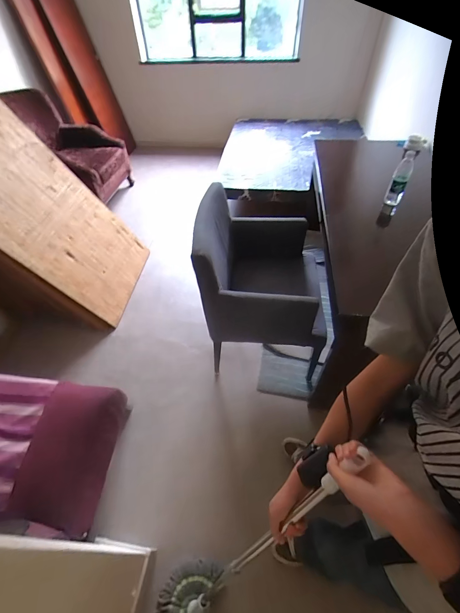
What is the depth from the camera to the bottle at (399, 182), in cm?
122.0
